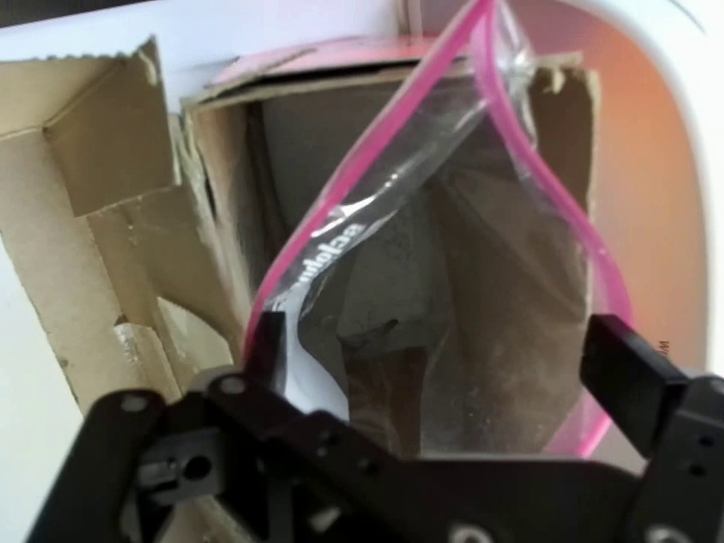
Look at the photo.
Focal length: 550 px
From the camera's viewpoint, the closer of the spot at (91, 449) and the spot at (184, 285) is the spot at (91, 449).
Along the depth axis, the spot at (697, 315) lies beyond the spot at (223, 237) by 111 millimeters.
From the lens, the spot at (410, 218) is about 360 millimeters away.
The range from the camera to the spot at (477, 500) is 87 millimeters.
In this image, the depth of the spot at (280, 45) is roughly 325 millimeters.
